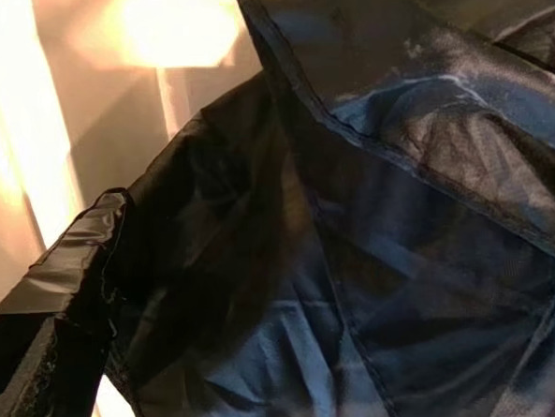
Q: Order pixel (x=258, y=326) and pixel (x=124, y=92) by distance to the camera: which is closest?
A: Pixel (x=258, y=326) is the nearer one.
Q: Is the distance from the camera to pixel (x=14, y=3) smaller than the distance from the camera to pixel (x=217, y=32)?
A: yes
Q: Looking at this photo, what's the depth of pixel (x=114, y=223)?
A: 4.6 in or so.
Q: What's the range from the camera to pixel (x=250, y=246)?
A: Depth: 4.9 in.
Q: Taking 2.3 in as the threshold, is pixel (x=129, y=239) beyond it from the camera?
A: yes
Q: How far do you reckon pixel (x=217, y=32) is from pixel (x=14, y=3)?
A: The distance is about 2.6 in.
